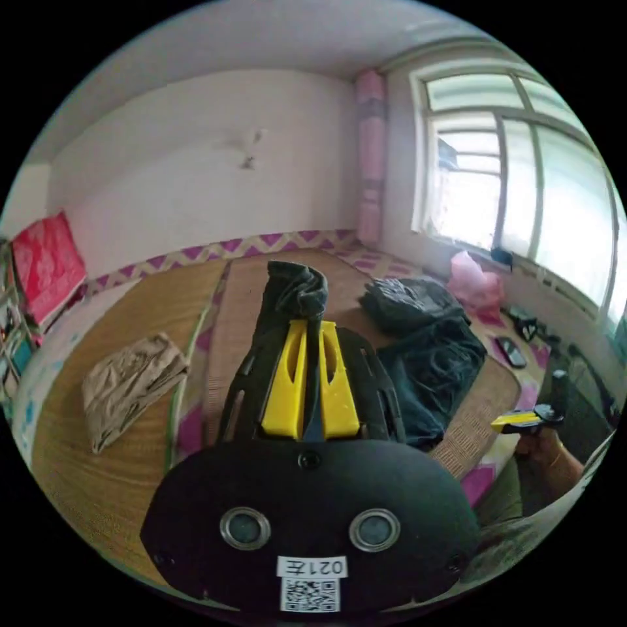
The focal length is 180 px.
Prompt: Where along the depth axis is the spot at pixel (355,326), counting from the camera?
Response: 69.9 cm.

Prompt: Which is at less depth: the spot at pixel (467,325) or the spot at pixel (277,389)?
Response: The spot at pixel (277,389).

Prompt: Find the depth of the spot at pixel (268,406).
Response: 6.8 cm.

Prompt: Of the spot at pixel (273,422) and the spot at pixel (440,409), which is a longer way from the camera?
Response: The spot at pixel (440,409).

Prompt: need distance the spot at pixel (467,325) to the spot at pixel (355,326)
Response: 44.0 cm.

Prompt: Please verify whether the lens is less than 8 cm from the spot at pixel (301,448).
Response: Yep.

